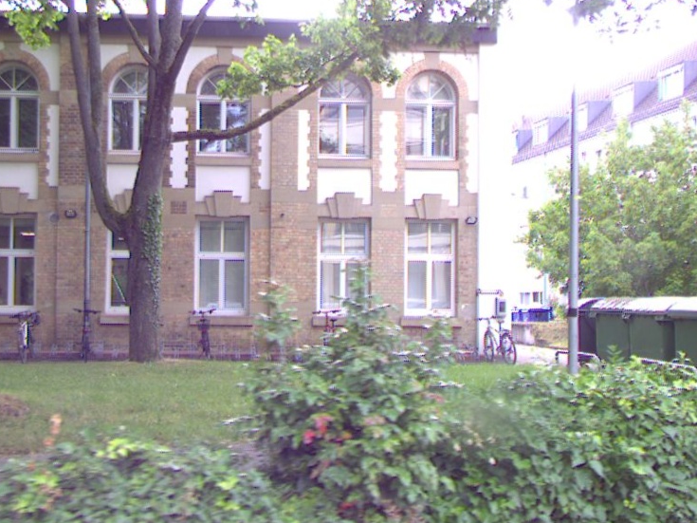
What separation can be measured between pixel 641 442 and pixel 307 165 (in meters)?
18.1

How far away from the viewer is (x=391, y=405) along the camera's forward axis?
386 centimetres

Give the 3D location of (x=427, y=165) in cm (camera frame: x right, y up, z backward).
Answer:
(182, 221, -2288)

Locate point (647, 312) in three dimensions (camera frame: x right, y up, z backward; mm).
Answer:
(4736, -799, -15646)

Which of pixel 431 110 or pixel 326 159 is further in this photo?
pixel 431 110

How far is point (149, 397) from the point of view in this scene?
10543mm

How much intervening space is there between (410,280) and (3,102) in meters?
10.7

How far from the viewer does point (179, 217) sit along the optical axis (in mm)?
21777

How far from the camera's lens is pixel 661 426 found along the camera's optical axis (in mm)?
4814

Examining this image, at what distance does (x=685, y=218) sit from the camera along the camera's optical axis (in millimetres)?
36101

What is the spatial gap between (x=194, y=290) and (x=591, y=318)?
365 inches

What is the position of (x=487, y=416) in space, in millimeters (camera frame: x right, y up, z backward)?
(626, -680, -4362)

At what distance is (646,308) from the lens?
15.6 m

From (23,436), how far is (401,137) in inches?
866

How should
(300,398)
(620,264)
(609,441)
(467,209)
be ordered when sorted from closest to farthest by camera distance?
(300,398) < (609,441) < (467,209) < (620,264)

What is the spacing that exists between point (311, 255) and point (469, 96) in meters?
5.32

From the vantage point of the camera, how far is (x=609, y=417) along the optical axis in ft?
15.4

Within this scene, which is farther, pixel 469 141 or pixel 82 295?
pixel 469 141

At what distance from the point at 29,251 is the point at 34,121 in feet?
9.54

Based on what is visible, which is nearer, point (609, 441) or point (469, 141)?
point (609, 441)

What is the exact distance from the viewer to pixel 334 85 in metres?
22.8

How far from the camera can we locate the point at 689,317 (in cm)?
1447

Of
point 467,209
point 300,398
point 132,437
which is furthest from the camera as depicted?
point 467,209
